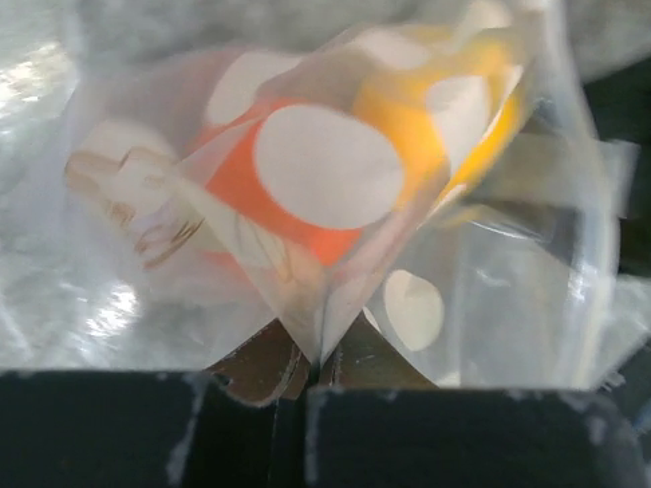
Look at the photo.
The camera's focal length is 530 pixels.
Pick the farther one: the spot at [126, 213] or the spot at [636, 314]. -> spot at [636, 314]
How far is the spot at [160, 203] from me, looking through this camera (mm)? -> 230
Quick check: how far is the spot at [111, 232] from the spot at [636, 314] (mm)? -> 368
What's the straight distance from the spot at [531, 355] over to the spot at [160, 203] (mm)? -> 262
Which one's further back, the spot at [146, 292] or the spot at [531, 355]? -> spot at [531, 355]
How far into the scene is the spot at [111, 232], counting from the camera (mm)? -> 231
